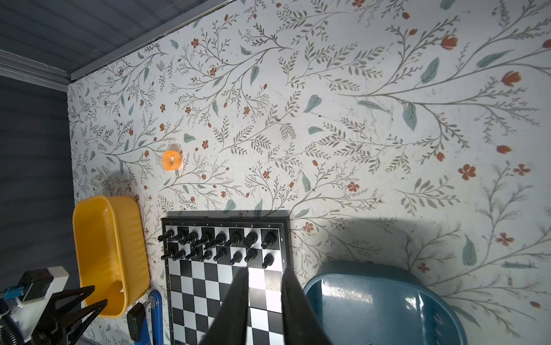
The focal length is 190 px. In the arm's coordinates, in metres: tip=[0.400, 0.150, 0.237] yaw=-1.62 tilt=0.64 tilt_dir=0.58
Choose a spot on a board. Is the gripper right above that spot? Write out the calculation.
Board: pixel (199, 281)
Where the gripper would land: (321, 207)
Error right in the image ≈ -0.230 m
Error up in the image ≈ -0.144 m
Image right, in the arm's axes = (cos(yaw), sin(yaw)) = (cos(-1.62), sin(-1.62)) = (-0.049, -0.999)
Image up, in the arm's axes = (-sin(yaw), cos(yaw)) = (0.999, -0.049)
Move = error right · image right + error up · image up = -0.230 · (-0.049, -0.999) + (-0.144) · (0.999, -0.049) = (-0.133, 0.237) m
Goal = tip + move = (0.400, 0.150) + (-0.133, 0.237) = (0.267, 0.387) m
Length of the move = √((-0.133)² + 0.237²) = 0.272 m
Lined up (within 0.02 m)? 0.272 ≥ 0.02, so no
